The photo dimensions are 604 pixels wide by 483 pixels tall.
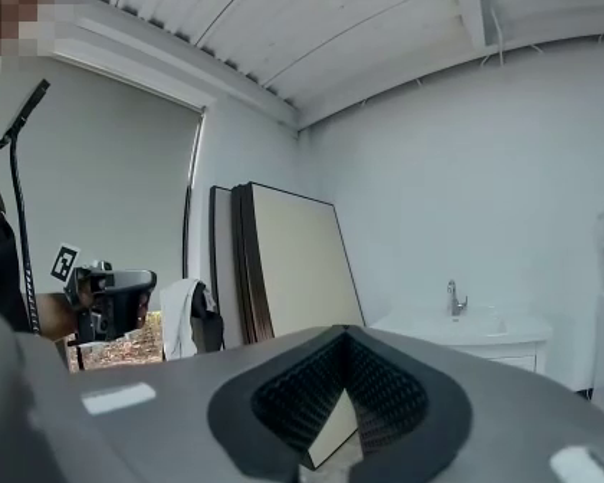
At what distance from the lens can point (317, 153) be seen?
229.7cm

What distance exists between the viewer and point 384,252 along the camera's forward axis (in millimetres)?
1718

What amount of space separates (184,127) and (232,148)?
47.3 cm

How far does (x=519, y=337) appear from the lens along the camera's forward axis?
659 mm

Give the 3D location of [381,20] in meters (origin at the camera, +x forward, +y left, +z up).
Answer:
(1.080, -0.503, 1.661)

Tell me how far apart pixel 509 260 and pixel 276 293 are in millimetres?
1553

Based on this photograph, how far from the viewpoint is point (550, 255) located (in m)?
0.84

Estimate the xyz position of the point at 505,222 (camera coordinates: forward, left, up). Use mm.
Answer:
(1066, -1366, 106)

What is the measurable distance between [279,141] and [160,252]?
5.081ft

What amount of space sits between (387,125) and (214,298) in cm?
199.5

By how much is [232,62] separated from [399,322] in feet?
8.28

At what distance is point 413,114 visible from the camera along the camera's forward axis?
5.054 ft

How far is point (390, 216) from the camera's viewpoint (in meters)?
1.69

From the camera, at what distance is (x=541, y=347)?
1.952 ft

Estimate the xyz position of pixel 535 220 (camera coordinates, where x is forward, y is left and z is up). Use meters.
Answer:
(0.916, -1.521, 0.103)

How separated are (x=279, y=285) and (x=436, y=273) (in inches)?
44.40

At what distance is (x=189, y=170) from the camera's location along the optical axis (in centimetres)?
175.8

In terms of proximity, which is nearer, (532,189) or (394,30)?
(532,189)

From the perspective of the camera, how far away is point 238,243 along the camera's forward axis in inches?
59.57

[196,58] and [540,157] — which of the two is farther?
[196,58]
